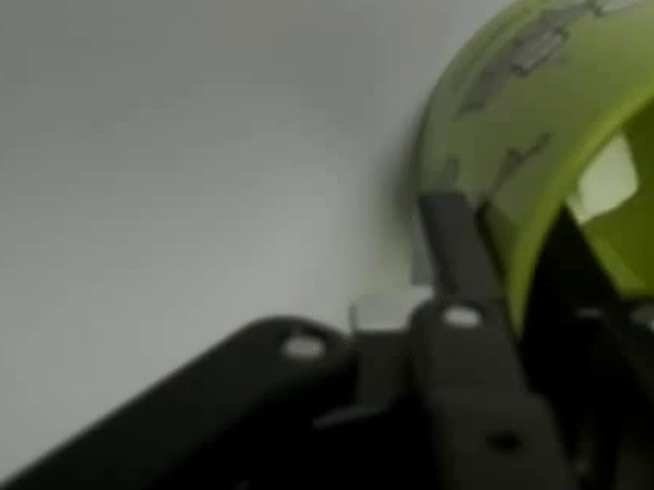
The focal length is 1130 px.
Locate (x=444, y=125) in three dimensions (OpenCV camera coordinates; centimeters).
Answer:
(2.2, -2.2, 21.0)

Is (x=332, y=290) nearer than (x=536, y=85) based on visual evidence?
No

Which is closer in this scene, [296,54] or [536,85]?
[536,85]

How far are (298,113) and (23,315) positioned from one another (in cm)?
7.3

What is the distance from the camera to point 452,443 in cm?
10.1

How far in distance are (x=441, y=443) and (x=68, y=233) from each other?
15.2 centimetres

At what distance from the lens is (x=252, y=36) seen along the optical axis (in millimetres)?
228

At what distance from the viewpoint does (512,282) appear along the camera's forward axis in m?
0.144

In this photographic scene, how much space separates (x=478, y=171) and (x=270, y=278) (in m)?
0.079

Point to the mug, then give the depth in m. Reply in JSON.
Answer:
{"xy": [611, 40], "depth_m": 0.169}

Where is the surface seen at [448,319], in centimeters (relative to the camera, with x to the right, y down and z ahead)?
(1.4, 0.8, 13.0)

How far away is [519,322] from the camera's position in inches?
5.81

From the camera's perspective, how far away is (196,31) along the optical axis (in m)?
0.227

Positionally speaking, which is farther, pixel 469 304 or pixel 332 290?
pixel 332 290

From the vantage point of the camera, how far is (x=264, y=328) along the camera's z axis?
125mm

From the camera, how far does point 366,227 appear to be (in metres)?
0.241

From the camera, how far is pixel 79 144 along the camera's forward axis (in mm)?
232
